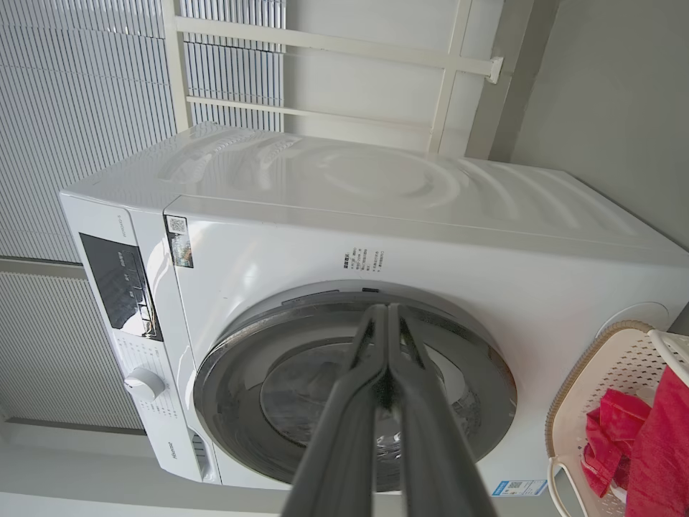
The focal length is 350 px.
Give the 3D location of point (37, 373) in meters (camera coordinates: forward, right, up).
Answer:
(2.135, -1.826, -0.686)

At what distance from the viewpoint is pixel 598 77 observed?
0.756 metres

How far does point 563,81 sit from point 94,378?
8.705ft

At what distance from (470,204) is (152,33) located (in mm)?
1326

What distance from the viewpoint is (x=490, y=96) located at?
1.200 metres

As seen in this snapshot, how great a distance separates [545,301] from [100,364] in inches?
94.06

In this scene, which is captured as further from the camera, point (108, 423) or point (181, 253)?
point (108, 423)

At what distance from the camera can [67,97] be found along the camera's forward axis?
1424mm

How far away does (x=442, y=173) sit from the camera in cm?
69.2

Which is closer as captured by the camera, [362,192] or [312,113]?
[362,192]

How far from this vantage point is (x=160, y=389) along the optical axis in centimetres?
56.5

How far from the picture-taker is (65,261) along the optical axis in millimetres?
1762

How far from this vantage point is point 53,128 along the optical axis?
4.856 ft

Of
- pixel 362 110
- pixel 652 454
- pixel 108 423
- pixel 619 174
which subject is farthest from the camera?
pixel 108 423

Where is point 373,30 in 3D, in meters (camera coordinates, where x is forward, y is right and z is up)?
(1.228, 0.096, 0.763)

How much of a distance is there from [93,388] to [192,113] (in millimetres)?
1787

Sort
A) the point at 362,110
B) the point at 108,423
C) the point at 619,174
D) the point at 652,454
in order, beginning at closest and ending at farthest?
the point at 652,454
the point at 619,174
the point at 362,110
the point at 108,423

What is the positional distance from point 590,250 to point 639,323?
107 mm

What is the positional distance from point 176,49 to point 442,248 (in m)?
1.239

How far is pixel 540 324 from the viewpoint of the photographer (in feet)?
1.537

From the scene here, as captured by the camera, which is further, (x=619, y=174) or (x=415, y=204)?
(x=619, y=174)

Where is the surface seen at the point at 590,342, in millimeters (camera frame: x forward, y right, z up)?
(482, 362, -123)

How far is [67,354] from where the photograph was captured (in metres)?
2.041
